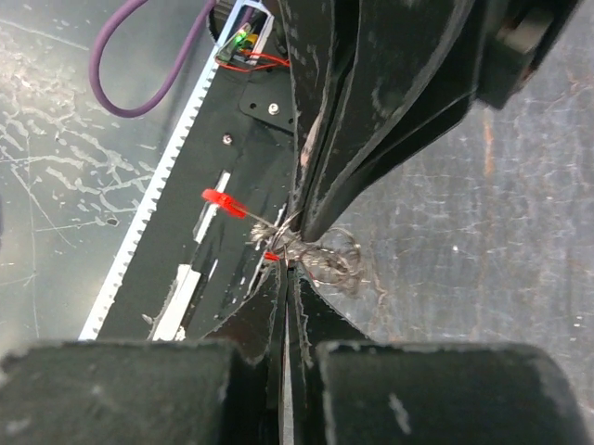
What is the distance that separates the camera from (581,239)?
384mm

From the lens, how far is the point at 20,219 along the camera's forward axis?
1.217 feet

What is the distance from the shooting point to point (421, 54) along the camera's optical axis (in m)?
0.082

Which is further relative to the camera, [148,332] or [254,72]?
[254,72]

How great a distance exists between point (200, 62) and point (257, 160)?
0.117 meters

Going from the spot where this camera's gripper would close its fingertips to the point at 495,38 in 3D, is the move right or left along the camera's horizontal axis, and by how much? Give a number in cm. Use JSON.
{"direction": "right", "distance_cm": 5.4}

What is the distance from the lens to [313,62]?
107mm

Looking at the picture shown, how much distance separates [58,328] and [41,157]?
0.535ft

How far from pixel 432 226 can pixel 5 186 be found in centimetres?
40.7

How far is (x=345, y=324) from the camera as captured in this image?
3.43 inches

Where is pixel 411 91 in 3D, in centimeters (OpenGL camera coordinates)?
(2.6, 3.0, -9.2)

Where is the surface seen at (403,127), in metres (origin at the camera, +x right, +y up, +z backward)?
(0.036, 0.032, -0.135)

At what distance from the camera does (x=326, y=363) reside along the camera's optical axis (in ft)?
0.114

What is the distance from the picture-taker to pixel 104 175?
378 millimetres

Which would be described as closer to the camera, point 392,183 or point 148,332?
point 148,332

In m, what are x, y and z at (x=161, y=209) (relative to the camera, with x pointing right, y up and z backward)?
(-0.128, 0.012, -0.374)

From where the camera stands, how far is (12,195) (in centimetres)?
37.4

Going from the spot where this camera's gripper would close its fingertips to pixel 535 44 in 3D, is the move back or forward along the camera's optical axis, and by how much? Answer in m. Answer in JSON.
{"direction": "back", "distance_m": 0.049}

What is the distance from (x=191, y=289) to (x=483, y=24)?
32.9cm

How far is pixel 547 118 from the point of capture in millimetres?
399

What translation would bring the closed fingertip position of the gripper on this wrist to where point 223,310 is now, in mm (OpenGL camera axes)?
(-64, -63, -218)

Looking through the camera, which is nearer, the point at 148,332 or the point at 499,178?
the point at 148,332

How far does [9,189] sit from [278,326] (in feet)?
1.301

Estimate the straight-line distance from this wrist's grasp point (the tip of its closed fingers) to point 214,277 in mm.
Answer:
235

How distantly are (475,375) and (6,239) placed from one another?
44.1 cm
